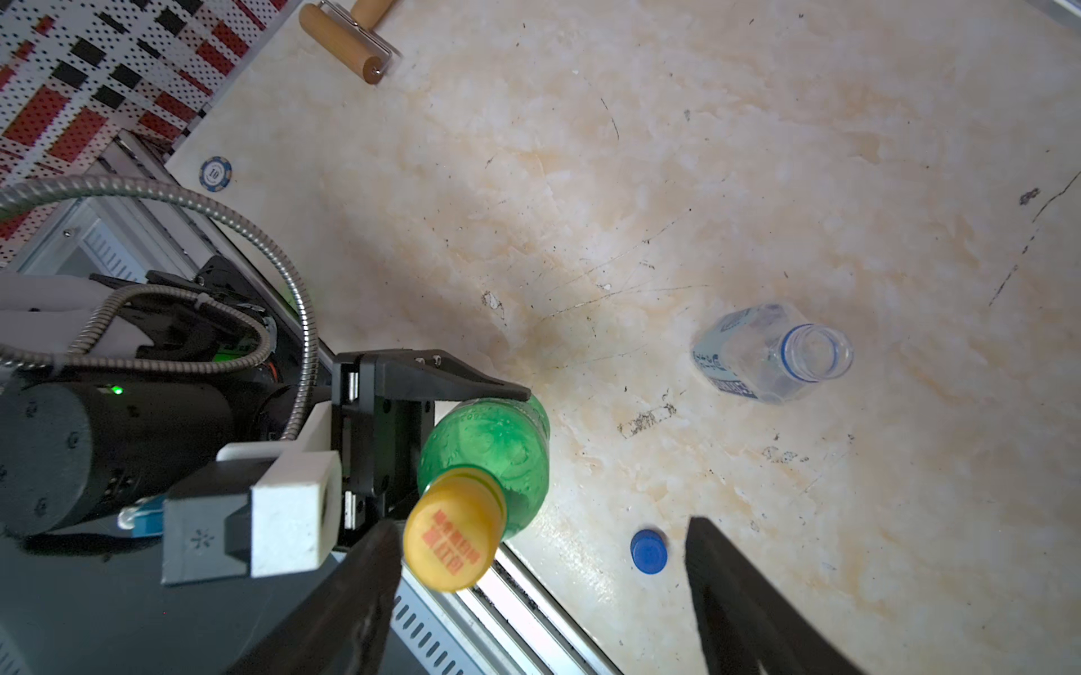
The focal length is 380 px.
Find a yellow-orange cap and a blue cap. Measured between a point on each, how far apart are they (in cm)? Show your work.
Yellow-orange cap: at (445, 547), depth ≈ 11.1 cm
Blue cap: at (647, 544), depth ≈ 34.5 cm
Difference in the image plane ≈ 17.4 cm
Depth difference = 34.5 - 11.1 = 23.4 cm
Distance = √(difference in the image plane² + depth difference²) = √(17.4² + 23.4²) = 29.2 cm
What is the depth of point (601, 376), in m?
0.375
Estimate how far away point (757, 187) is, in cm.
37.6
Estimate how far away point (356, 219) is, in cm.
42.0
